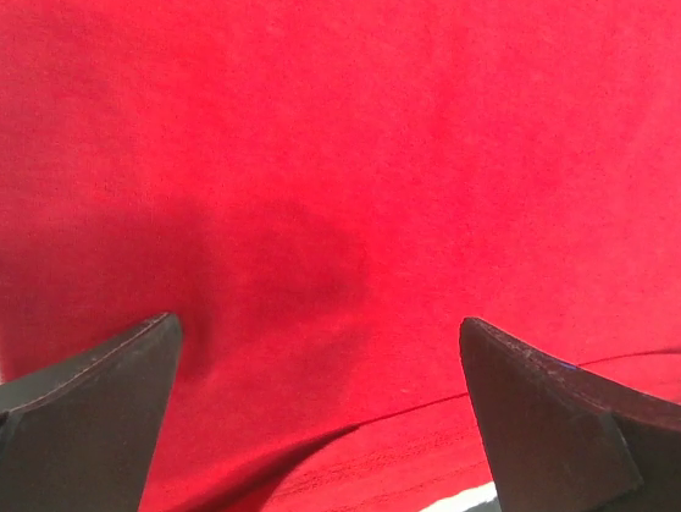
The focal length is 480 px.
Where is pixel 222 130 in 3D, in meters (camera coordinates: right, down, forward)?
(-0.033, -0.035, 0.132)

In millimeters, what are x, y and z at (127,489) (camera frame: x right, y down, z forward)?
(-50, 55, 109)

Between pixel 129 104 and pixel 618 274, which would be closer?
pixel 129 104

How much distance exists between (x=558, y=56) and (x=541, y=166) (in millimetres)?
40

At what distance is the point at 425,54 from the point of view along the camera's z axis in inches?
5.93

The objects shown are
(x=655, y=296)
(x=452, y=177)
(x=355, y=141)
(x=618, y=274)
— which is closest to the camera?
(x=355, y=141)

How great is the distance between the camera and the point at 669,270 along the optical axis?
263 mm

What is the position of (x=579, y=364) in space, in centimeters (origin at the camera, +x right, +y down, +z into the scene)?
(12.9, 5.9, 26.1)

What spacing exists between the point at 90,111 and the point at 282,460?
14.5 cm

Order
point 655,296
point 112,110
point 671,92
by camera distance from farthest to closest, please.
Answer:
point 655,296, point 671,92, point 112,110

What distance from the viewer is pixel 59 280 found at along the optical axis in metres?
0.128

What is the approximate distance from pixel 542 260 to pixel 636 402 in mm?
137

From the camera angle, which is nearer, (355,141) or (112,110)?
(112,110)

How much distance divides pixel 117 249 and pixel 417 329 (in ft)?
0.388

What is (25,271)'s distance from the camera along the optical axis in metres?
0.123

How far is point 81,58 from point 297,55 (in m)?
0.055

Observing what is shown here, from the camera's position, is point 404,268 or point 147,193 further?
point 404,268

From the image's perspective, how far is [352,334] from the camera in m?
0.181

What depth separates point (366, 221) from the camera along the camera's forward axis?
0.541ft

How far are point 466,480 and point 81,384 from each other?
227 millimetres

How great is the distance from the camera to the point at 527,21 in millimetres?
162

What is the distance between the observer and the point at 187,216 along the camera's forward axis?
0.137m

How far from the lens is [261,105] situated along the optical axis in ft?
0.441
